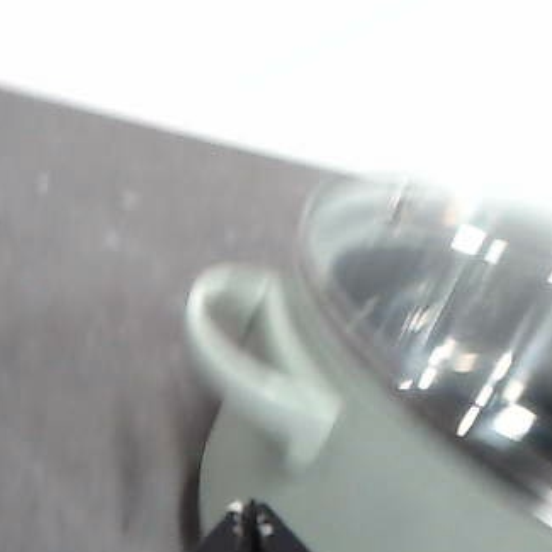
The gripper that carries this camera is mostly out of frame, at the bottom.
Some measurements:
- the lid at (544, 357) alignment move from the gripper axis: Right: 13.8 cm; down: 4.8 cm
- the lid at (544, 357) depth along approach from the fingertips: 22.8 cm
